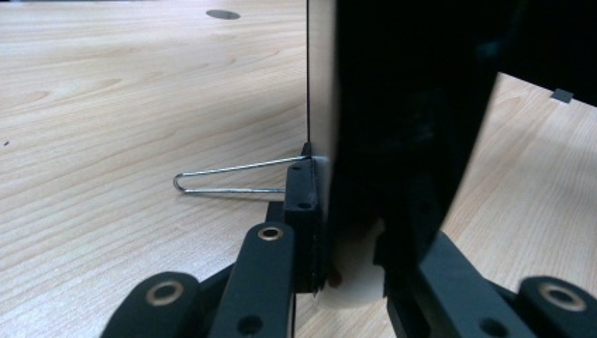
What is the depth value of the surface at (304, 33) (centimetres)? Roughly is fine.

44 cm.

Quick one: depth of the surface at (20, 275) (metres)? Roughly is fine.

0.12 m.

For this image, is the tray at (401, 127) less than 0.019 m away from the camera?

No.

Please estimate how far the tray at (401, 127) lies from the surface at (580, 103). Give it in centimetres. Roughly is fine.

52 cm.

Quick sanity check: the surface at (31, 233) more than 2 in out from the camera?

Yes.

